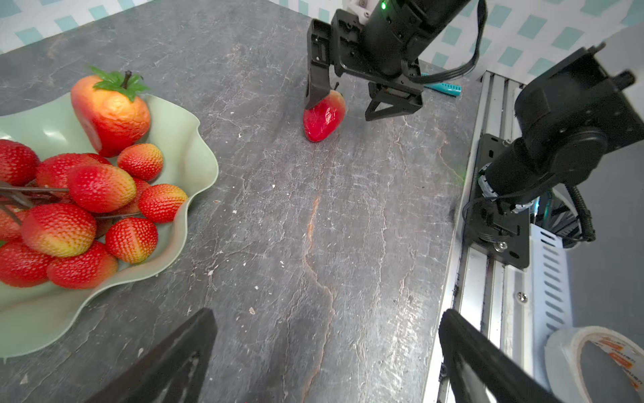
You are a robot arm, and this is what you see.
Operator: Which way do you shift the gripper sideways to widen the gap between it and the pale green fruit bowl at pixel x=186, y=157?
A) left
B) right
Robot: B
Operator: Judging by the photo, is the pale green fruit bowl at pixel x=186, y=157 more to the left or more to the right than the big orange-red strawberry at pixel x=84, y=270?
A) left
B) right
Robot: B
Operator: Which direction in the image, down or up, should the big orange-red strawberry at pixel x=84, y=270 be moved toward the pale green fruit bowl at pixel x=186, y=157?
A) up
B) down
Robot: A
